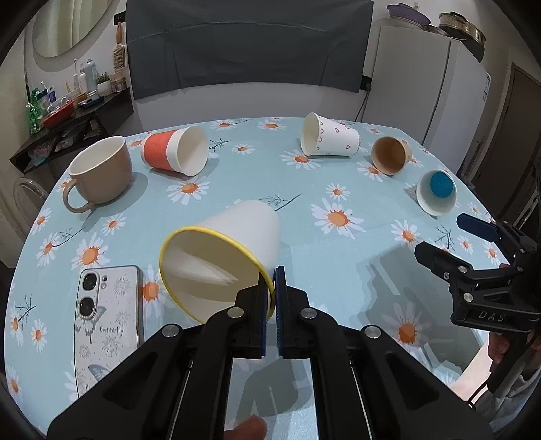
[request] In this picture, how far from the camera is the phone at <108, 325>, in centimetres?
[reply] About 12.0 centimetres.
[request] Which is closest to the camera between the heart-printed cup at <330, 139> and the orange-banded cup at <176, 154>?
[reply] The orange-banded cup.
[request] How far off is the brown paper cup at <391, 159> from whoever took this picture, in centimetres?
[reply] About 35.0 centimetres.
